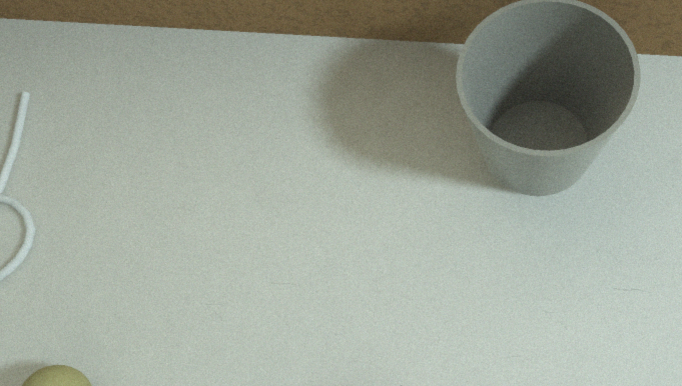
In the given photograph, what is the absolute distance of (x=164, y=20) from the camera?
58.8cm

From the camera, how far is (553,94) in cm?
51.8

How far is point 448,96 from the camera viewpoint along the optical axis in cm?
54.3

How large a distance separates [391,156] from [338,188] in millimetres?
38

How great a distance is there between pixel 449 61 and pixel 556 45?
88 mm

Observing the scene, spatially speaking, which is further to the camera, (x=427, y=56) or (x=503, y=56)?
(x=427, y=56)

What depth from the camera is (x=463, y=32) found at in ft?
1.776

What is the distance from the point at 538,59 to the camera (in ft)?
1.618

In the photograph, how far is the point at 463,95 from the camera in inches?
17.32

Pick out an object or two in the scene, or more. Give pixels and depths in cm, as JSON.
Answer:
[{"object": "cup", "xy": [546, 90], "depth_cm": 51.7}]

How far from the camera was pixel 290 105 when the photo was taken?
559 mm

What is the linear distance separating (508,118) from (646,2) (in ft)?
0.336

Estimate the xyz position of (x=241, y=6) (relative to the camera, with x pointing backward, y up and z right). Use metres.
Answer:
(-0.555, 0.120, -0.064)

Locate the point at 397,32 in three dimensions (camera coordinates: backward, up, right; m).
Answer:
(-0.554, 0.104, 0.036)

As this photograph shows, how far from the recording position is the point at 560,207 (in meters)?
0.505

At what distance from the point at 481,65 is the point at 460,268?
11.8cm

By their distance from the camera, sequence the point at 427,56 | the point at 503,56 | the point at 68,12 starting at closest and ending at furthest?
the point at 503,56, the point at 427,56, the point at 68,12
